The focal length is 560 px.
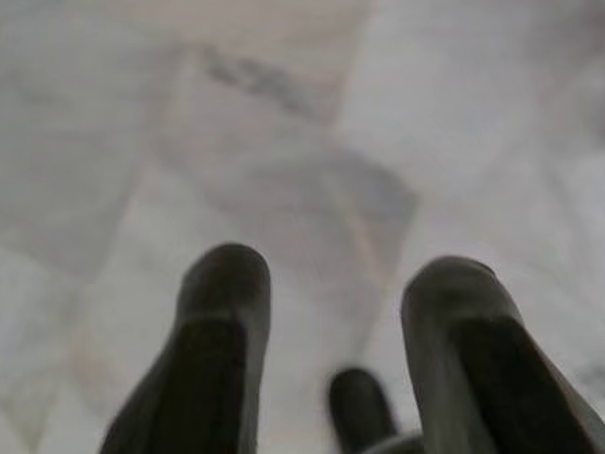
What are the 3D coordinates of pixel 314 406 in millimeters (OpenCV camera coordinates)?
(14, 207, 632)

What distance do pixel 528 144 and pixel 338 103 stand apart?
223 millimetres

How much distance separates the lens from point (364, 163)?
2.143ft

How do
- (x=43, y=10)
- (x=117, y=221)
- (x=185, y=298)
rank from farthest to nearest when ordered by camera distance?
1. (x=43, y=10)
2. (x=117, y=221)
3. (x=185, y=298)

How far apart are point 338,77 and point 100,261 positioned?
36.4cm

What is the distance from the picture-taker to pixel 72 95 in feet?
2.593

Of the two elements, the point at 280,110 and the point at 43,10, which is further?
the point at 43,10

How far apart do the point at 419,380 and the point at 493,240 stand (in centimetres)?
57.7

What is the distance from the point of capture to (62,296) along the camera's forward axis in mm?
682

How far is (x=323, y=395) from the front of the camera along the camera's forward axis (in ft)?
2.076

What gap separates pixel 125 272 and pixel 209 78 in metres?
0.259

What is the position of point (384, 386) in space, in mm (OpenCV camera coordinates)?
(94, 182, 630)

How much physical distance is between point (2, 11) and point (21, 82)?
0.120 m

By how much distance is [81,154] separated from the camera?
0.755 metres

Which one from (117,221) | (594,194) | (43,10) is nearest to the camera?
(594,194)

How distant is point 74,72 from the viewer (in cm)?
79.9

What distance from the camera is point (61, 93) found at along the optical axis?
79.7 centimetres

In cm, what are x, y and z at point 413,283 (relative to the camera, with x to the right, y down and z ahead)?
(2.0, 1.0, 10.3)

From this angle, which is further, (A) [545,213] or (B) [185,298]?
(A) [545,213]

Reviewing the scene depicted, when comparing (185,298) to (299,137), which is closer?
(185,298)

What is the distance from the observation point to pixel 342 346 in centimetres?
63.6

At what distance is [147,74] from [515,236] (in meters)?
0.503

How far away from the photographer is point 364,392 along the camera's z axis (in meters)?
0.613
